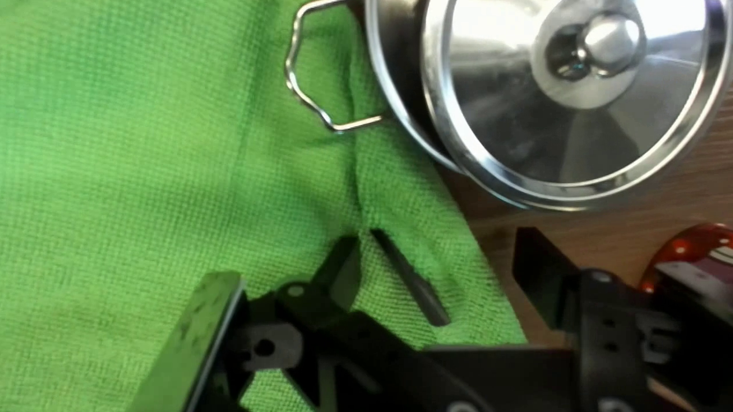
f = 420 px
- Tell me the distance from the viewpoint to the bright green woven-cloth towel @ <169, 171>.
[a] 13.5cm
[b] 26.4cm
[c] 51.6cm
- a
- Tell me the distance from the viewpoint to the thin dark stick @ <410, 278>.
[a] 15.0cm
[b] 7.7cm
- a
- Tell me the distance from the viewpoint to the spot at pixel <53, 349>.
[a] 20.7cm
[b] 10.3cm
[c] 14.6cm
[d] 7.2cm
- c
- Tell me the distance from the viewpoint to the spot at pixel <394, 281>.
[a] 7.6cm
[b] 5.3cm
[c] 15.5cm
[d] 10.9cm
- c
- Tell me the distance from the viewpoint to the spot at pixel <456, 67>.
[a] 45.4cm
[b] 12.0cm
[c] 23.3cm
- b
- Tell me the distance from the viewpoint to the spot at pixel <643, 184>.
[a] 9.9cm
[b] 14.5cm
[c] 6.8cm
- b
